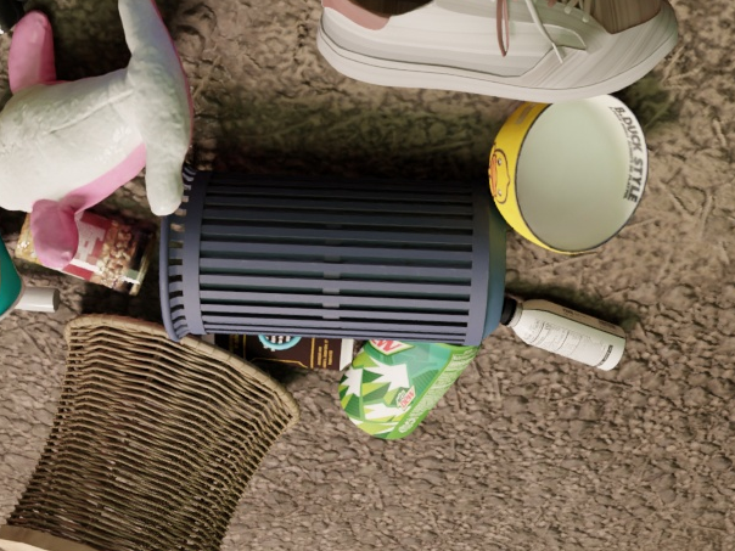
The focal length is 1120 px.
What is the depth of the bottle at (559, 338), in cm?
96.9
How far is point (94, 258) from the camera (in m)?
0.91
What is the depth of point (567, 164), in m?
0.78
